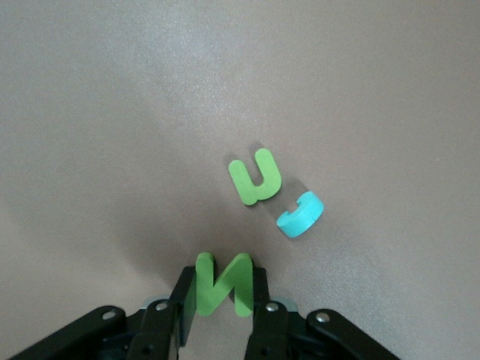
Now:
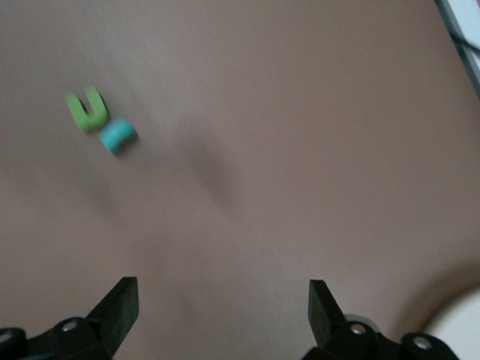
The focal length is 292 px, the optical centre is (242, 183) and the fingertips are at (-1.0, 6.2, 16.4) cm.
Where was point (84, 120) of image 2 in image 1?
[250, 191]
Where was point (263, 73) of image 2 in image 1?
out of view
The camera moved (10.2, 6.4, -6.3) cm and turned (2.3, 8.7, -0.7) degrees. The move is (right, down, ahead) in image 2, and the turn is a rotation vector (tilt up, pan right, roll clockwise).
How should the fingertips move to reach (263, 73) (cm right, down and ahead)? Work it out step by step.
Match in image 1: out of view, so can't triangulate
Depth by eye ≈ 23.7 cm
Right of the camera = (x − centre x) × depth ÷ focal length = (263 − 242) × 23.7 ÷ 292 = 1.7 cm
Down from the camera = (y − centre y) × depth ÷ focal length = (73 − 183) × 23.7 ÷ 292 = -8.9 cm
Offset = (right, down, depth) − fingertips = (1.7, -8.9, 23.7) − (-1.0, 6.2, 16.4) = (2.7, -15.1, 7.3) cm
Between the fingers? no
